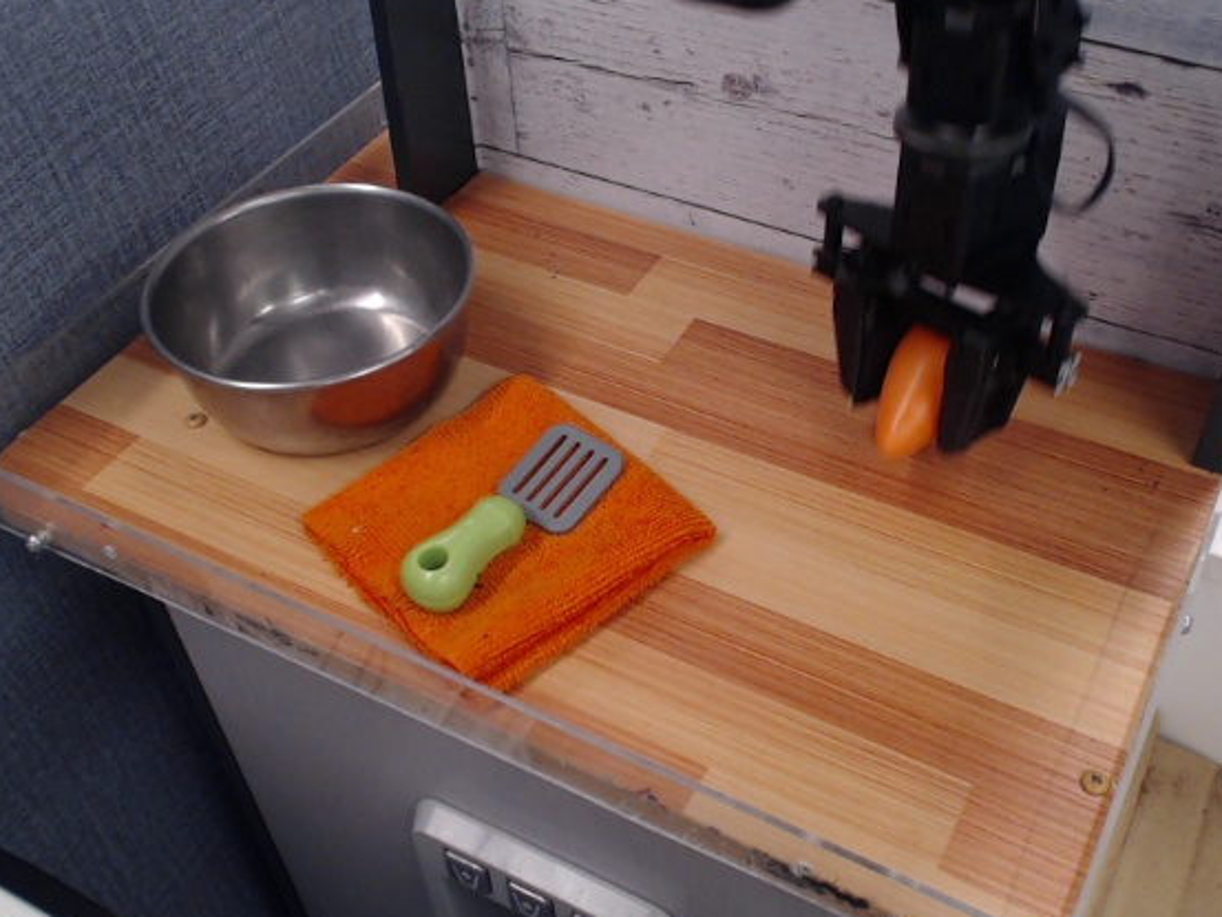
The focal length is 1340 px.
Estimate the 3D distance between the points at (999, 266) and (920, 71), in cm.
6.8
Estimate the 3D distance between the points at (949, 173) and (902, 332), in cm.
8.2
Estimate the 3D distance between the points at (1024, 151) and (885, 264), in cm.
6.3
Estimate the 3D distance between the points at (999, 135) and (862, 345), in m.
0.092
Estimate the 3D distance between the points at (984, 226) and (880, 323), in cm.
5.9
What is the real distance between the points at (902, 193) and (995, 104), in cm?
4.4
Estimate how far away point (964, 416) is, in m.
0.433
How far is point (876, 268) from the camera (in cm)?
44.8
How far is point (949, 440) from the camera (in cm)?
44.5
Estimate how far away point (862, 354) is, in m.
0.460
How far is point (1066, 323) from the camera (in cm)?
39.8
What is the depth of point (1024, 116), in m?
0.401
